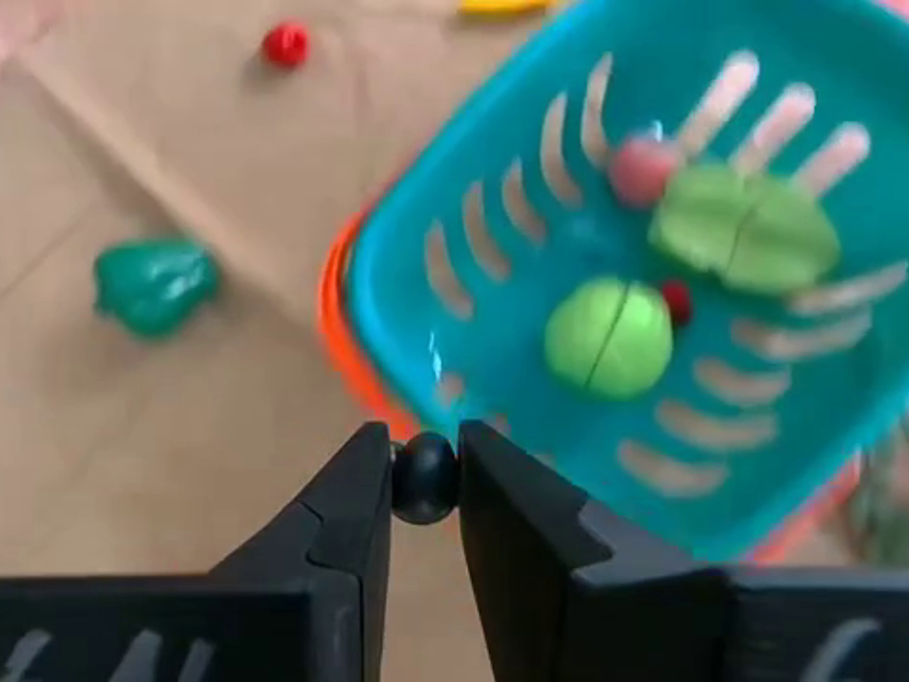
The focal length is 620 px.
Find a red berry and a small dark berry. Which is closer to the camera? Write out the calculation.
Red berry: pixel (671, 300), depth ≈ 27.6 cm
Small dark berry: pixel (421, 480), depth ≈ 10.0 cm
Depths: 10.0 < 27.6
Answer: small dark berry
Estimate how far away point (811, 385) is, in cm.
21.8
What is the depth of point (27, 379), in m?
0.319
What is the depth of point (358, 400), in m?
0.298
